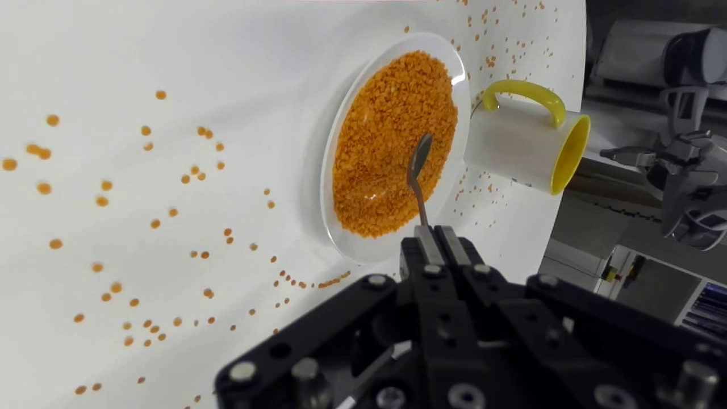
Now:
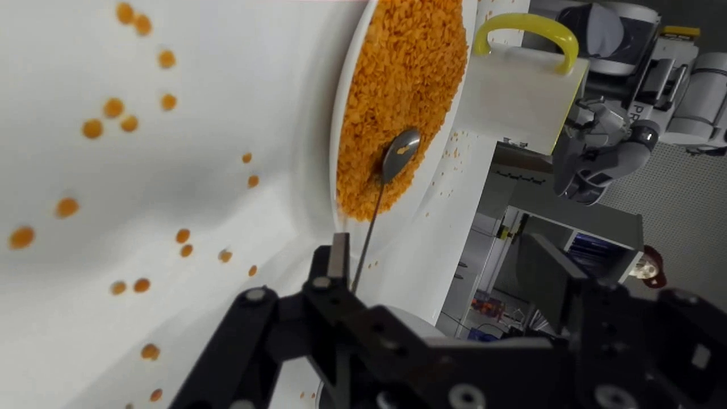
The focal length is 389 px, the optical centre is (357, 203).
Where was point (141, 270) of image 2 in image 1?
[203, 246]
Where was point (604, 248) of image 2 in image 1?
out of view
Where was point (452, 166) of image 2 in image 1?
[487, 200]
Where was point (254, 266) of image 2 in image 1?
[274, 256]
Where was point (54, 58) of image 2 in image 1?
[170, 151]
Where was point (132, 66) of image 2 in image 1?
[201, 150]
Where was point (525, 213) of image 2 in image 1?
[639, 255]
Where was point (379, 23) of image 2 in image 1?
[363, 106]
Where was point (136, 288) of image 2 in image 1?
[200, 256]
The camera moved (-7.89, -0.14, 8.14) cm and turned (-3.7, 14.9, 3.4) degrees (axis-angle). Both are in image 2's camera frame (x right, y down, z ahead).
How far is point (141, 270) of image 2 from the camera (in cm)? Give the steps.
In image 1: (203, 246)
Lens distortion: small
Corrected for the turn = (203, 246) rotated by (3.7, -14.9, -3.4) degrees = (73, 239)
Shift in x = 73 − 141 = -68 px
Pixels from centre = 73 − 357 = -284 px
Depth = (focal length × move right − pixels from centre × move ahead) / shift = (389 × (-7.89) − (-284) × 8.14) / (-68) = (-3069.21 − (-2311.76)) / (-68) = -757.45 / (-68) = 11.1 cm
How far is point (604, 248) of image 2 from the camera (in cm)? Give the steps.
In image 1: out of view, so can't triangulate
Estimated depth ≈ 224.6 cm
